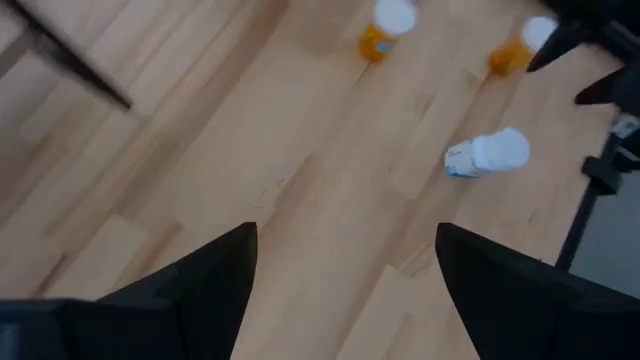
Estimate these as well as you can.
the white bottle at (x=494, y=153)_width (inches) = 1.5
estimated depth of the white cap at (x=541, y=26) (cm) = 37.0
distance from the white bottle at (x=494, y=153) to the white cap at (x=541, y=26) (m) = 0.180
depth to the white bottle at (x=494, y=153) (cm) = 31.9
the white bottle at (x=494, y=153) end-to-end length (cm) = 8.8
